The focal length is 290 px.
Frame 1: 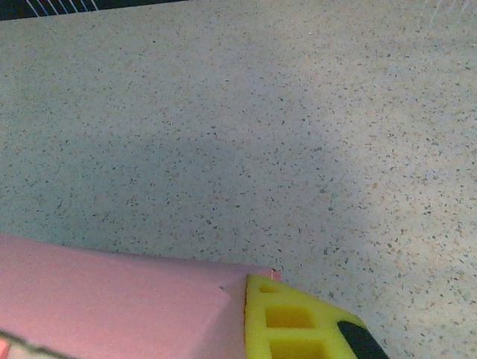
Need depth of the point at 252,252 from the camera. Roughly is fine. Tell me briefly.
Somewhere near 23cm.

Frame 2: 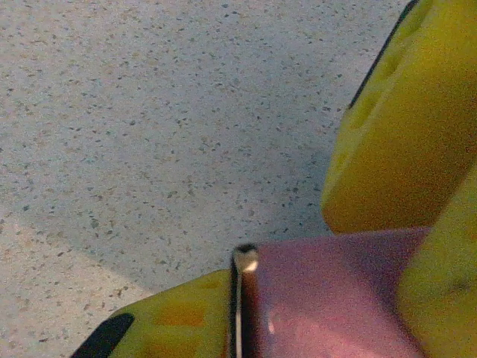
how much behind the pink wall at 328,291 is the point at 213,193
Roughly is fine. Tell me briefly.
by 12cm

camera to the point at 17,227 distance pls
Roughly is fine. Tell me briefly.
Maybe 15cm.

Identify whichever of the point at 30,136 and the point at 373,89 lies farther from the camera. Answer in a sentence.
I'd go with the point at 30,136.

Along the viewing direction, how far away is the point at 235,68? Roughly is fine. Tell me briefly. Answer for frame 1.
About 35cm.

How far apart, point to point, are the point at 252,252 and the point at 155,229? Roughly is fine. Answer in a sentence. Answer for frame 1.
They're about 9cm apart.

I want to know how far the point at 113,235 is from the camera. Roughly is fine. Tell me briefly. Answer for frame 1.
Roughly 26cm from the viewpoint.

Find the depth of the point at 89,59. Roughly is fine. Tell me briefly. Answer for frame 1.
Roughly 40cm from the viewpoint.

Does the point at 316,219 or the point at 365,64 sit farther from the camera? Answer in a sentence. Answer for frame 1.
The more distant is the point at 365,64.

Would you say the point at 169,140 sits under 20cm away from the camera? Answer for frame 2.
yes

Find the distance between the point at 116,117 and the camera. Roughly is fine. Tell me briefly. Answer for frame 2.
Approximately 18cm.

